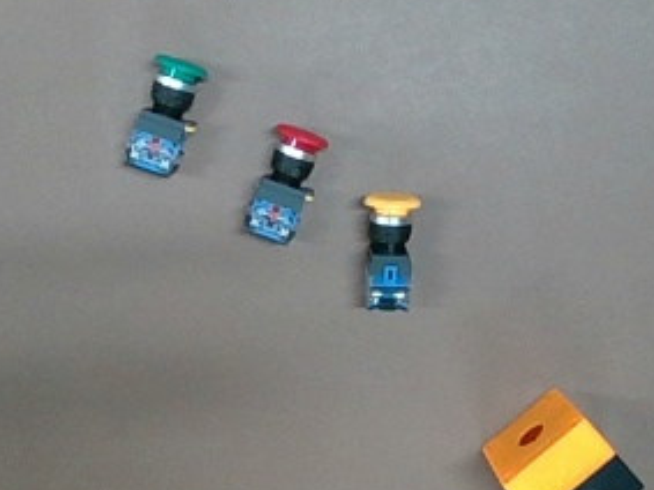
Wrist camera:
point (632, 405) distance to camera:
66.9 cm
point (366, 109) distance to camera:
63.5 cm
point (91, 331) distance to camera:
65.0 cm
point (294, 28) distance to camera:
62.6 cm
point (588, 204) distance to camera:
64.8 cm
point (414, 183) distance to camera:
64.3 cm
